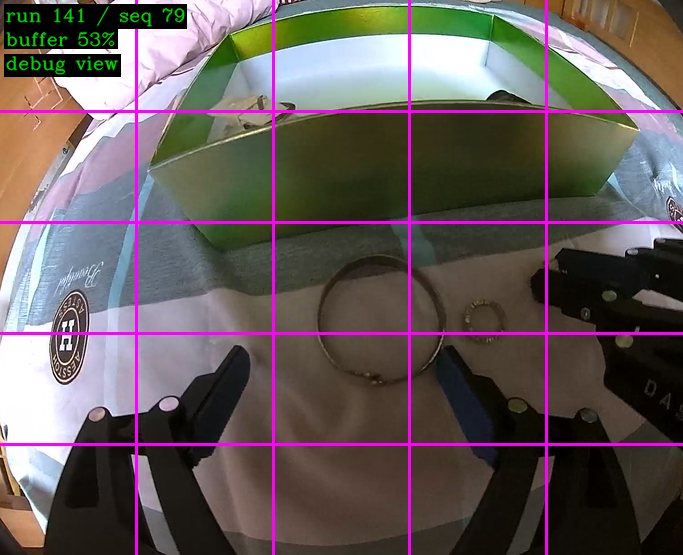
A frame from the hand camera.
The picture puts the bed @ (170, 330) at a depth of 136 millimeters.
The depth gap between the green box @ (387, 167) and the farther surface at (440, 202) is 27 millimeters.
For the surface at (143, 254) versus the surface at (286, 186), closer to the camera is the surface at (286, 186).
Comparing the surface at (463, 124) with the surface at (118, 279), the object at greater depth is the surface at (118, 279).
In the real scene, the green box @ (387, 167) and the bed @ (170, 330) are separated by 142 millimeters, point to point.
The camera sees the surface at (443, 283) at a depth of 129 millimeters.
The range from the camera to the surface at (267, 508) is 93 millimeters.
